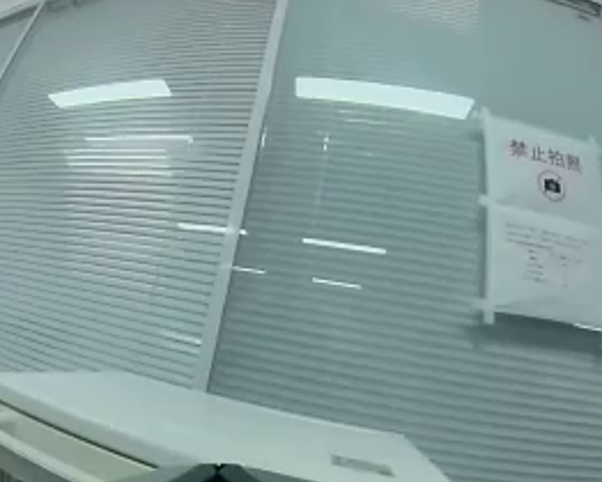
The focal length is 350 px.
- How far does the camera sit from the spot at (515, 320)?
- Around 66.2 cm.
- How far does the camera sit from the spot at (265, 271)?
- Around 71.2 cm.
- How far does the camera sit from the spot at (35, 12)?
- Around 113.8 cm.
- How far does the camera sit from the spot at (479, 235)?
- Around 72.2 cm.
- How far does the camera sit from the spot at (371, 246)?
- Around 72.2 cm.
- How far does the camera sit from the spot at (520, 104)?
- Around 83.0 cm.
